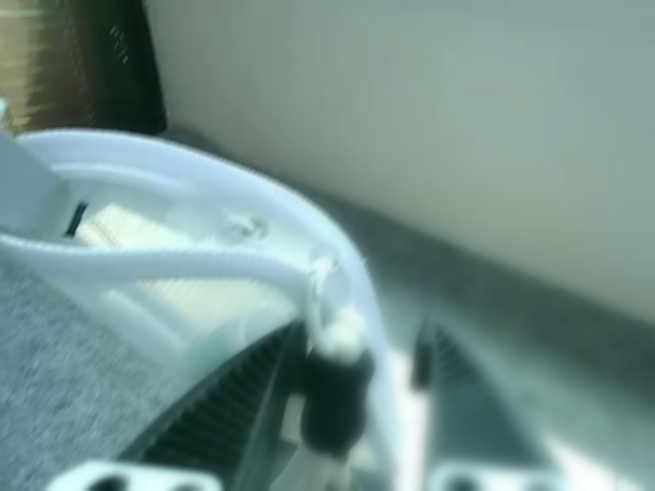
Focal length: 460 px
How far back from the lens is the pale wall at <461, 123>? approximately 38.8 centimeters
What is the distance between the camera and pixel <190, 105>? approximately 60.2 centimeters
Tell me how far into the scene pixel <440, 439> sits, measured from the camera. approximately 8.5 centimeters
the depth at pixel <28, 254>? approximately 11.6 centimeters
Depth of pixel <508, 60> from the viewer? approximately 34.2 centimeters
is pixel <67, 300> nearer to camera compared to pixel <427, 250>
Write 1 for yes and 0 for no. 1
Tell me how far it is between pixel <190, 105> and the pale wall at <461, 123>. approximately 37.3 centimeters
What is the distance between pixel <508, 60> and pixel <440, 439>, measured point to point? approximately 32.7 centimeters
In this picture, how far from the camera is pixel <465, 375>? approximately 10.3 centimeters
